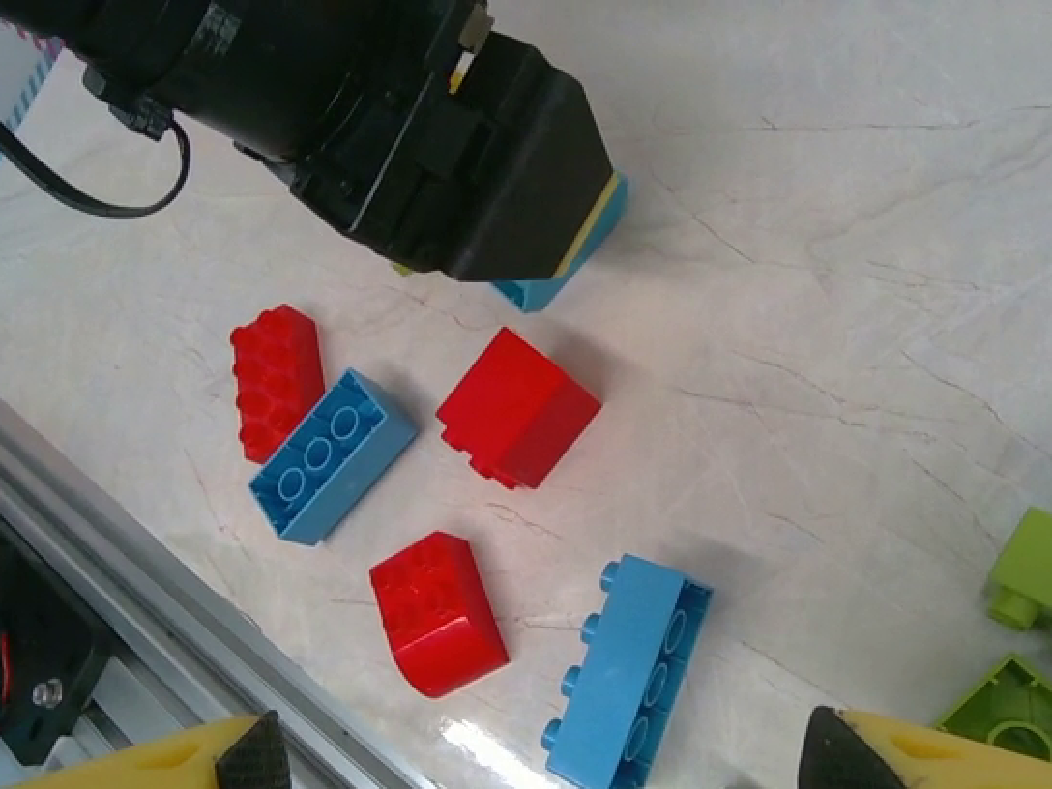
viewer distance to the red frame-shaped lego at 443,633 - 24.8 centimeters
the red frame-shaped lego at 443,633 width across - 3.6 centimeters
